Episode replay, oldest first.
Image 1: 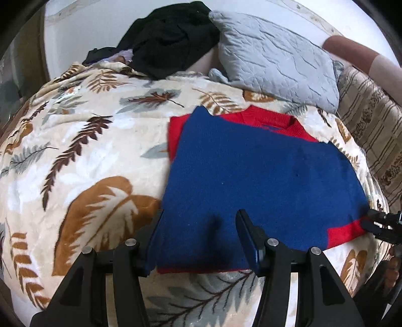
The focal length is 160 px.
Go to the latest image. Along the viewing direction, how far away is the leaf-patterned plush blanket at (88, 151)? Around 19.4 cm.
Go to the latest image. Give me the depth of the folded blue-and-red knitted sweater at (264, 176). I'd say 18.3 cm.
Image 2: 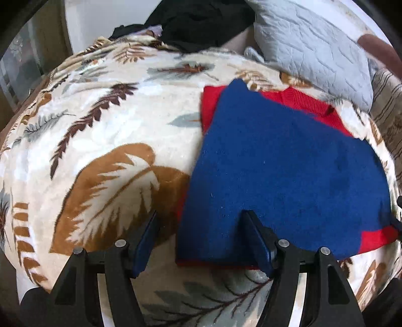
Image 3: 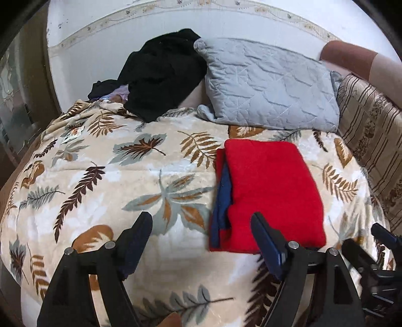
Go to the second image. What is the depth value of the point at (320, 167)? 13.3 cm or so.
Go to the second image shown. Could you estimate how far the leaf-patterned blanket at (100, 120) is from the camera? Looks like 17.5 cm.
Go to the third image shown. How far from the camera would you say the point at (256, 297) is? The depth is 15.3 cm.
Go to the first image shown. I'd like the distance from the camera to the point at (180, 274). It's 12.2 cm away.
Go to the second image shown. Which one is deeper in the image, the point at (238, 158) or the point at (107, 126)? The point at (107, 126), I'd say.
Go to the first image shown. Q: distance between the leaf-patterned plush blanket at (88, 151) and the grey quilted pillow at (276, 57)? Straight line: 56.8 cm.
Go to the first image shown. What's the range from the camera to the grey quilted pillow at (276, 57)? Roughly 35.4 cm from the viewpoint.
